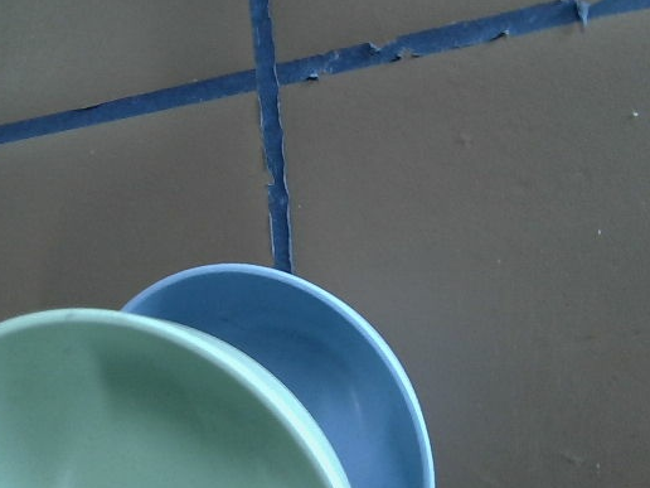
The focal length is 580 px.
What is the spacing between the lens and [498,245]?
0.229m

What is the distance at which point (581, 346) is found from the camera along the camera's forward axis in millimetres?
220

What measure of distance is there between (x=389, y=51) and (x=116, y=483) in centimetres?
19.2

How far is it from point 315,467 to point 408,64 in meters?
0.159

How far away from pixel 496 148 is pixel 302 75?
0.088 meters

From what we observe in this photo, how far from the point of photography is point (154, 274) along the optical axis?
275mm

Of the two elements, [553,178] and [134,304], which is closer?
[553,178]

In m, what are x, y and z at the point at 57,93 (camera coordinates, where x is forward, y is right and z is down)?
(0.293, -0.136, -0.076)

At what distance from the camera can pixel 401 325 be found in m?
0.240

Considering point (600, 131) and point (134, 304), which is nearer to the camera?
point (600, 131)

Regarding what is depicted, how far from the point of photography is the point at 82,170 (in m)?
0.288

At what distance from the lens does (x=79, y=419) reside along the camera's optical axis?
188 millimetres

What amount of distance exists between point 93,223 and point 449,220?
0.564 ft

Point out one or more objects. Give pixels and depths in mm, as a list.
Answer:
- green bowl [96, 439]: 190 mm
- blue bowl [342, 376]: 241 mm

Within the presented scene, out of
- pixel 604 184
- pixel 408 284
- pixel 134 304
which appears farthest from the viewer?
pixel 134 304

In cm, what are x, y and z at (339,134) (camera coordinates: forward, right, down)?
(24.8, 0.6, -4.7)

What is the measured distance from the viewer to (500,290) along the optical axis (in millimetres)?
228

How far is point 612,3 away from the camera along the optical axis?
0.711 ft
